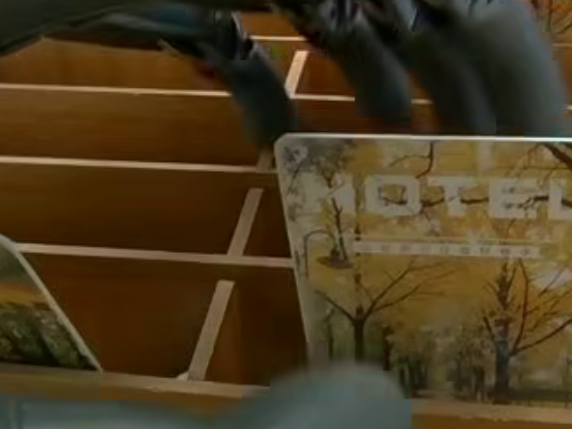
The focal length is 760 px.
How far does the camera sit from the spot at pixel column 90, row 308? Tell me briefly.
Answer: The spot at pixel column 90, row 308 sits about 14.2 centimetres away.
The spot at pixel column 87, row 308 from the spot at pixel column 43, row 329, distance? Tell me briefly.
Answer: Looks like 2.2 centimetres.
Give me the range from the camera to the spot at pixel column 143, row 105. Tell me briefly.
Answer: Looks like 17.0 centimetres.
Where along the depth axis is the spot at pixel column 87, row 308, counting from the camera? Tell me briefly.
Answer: I'd say 14.2 centimetres.
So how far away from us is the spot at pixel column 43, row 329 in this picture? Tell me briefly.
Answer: About 12.1 centimetres.
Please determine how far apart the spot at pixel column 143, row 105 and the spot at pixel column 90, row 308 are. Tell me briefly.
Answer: That's roughly 4.9 centimetres.
